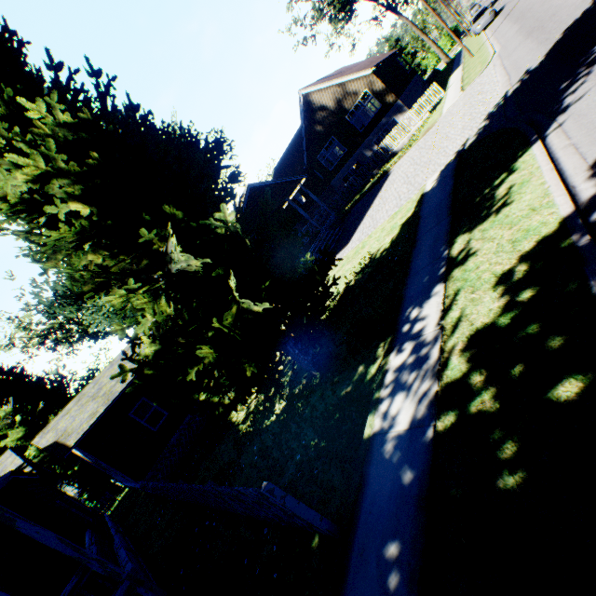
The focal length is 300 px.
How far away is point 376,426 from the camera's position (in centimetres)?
472

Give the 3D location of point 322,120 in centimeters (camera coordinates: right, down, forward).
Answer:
(247, -1778, 2986)

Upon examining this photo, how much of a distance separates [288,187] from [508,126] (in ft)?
50.5

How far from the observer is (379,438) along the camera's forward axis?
4.51 metres

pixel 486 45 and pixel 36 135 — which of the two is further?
pixel 486 45

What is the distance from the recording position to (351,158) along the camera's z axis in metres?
31.2

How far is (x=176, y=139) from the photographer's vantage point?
37.3 metres

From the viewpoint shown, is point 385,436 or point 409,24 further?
point 409,24

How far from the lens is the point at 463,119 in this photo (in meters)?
13.1

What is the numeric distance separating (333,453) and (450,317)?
3.10 metres

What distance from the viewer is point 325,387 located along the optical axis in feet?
24.1

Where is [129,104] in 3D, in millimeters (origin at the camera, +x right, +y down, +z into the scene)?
(-3937, -4526, 6980)

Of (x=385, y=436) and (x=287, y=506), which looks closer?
(x=287, y=506)

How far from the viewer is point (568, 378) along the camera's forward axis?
2.91m

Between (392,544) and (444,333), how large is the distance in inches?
116

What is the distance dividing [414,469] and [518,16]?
28.6m

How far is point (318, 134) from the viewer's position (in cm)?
3088

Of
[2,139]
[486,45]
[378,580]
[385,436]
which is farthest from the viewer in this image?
[486,45]

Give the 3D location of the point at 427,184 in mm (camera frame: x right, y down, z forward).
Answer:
(4802, -4182, 11016)

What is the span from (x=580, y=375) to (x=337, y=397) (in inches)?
173

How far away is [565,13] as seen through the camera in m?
11.1

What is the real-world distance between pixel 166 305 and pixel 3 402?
2036 inches

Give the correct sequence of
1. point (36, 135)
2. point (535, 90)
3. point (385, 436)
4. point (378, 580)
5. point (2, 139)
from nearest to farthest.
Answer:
1. point (378, 580)
2. point (385, 436)
3. point (2, 139)
4. point (36, 135)
5. point (535, 90)
